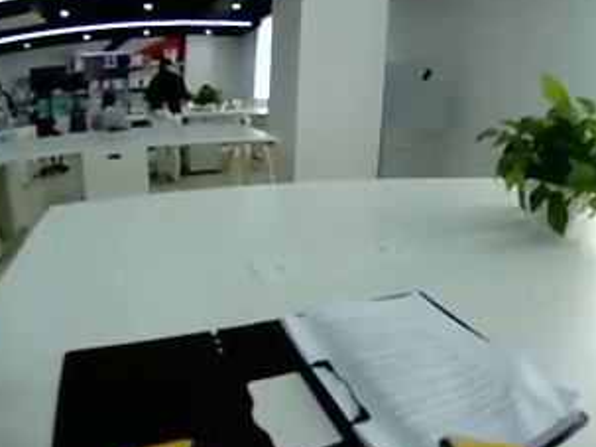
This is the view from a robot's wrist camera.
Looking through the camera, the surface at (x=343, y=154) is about 124.6 in away.
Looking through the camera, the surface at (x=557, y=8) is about 86.5 in away.
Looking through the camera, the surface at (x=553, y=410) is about 12.1 in away.
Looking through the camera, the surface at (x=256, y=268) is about 26.2 in away.
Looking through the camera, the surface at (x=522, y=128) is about 35.5 in away.
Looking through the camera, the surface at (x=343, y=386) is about 14.9 in away.
